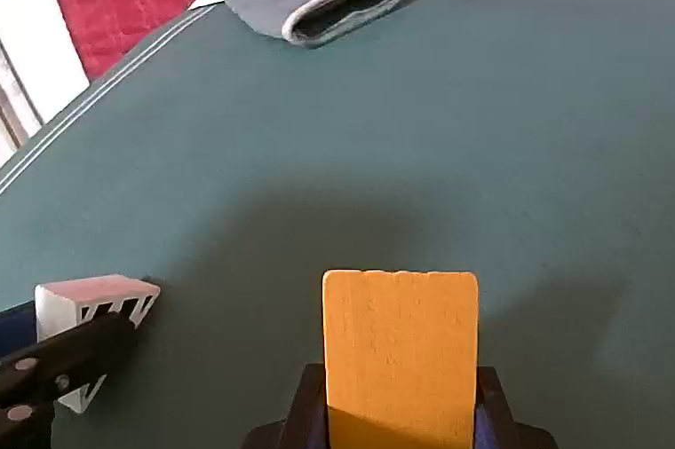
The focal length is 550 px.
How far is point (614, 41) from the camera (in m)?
0.264
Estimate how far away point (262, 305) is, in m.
0.188
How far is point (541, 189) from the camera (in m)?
0.197
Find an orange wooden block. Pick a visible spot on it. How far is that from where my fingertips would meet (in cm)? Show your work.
Where the fingertips would meet: pixel (400, 389), depth ≈ 12.9 cm
Orange wooden block: pixel (401, 335), depth ≈ 10.2 cm
Forward = object depth − fingertip depth = 10.2 − 12.9 = -2.7 cm
Right of the fingertips ≈ 0.0 cm
Down from the fingertips ≈ -1.8 cm
Total distance = √(forward² + right² + down²) = √((-2.7)² + 0.0² + (-1.8)²) = 3.2 cm
